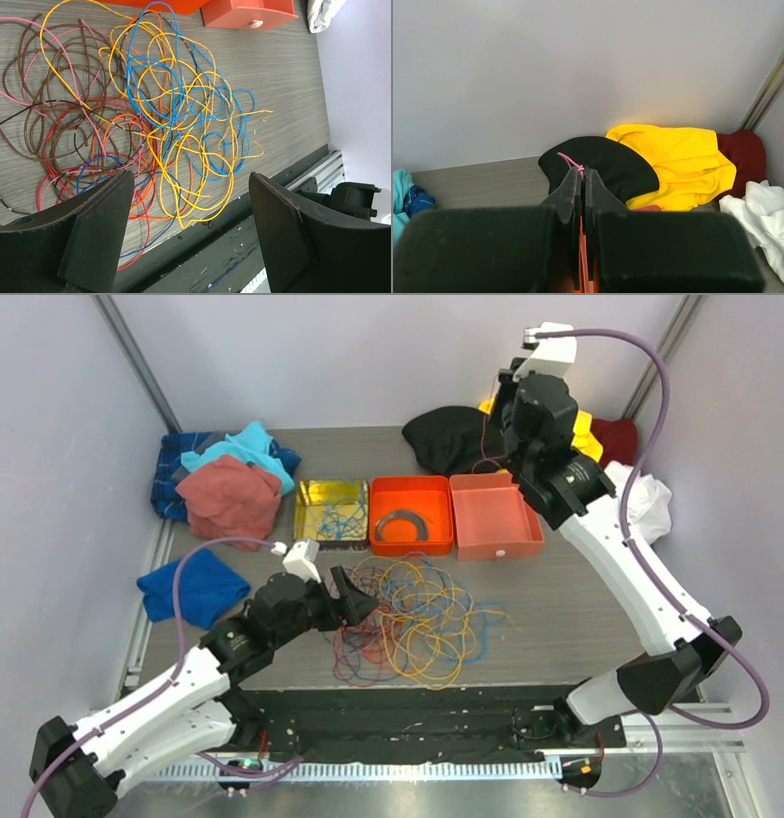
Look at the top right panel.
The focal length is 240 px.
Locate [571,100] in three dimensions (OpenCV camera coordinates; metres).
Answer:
(-0.041, -0.105, 0.559)

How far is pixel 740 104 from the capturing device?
610mm

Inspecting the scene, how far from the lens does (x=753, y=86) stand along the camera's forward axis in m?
0.566

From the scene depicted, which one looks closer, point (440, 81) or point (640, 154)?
point (440, 81)

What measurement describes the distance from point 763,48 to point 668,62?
0.646 feet

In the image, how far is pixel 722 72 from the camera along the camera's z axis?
528 millimetres

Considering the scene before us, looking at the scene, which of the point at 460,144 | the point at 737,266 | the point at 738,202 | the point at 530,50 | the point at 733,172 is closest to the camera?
the point at 737,266

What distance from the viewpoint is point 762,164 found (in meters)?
0.579

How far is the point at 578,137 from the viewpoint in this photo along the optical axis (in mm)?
638

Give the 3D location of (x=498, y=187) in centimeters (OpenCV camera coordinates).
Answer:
(-24.9, 11.4, 65.6)

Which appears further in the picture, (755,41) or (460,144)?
(460,144)

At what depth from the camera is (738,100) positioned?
23.55 inches

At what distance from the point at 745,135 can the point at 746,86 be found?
0.422 feet

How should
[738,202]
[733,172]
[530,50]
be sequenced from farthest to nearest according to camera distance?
[733,172], [738,202], [530,50]

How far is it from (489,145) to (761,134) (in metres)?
0.726

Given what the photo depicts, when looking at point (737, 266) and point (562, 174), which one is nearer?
point (737, 266)

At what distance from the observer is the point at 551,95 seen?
1.775ft

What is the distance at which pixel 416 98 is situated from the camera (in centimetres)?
51.5

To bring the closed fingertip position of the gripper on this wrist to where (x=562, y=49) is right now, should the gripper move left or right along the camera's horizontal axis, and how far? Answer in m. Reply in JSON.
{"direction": "left", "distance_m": 0.048}

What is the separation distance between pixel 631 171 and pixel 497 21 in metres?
0.415

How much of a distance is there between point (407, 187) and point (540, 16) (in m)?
0.548

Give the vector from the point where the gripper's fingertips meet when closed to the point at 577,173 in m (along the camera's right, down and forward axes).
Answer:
(-0.004, -0.003, -0.017)

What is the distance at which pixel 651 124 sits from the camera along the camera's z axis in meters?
0.642

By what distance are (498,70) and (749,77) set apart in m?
0.555

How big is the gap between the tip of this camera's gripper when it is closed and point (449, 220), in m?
0.117

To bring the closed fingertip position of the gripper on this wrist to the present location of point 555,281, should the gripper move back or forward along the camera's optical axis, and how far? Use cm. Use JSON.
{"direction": "back", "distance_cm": 9.9}

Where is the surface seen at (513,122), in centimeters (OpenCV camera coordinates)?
(-18.9, -5.9, 59.6)
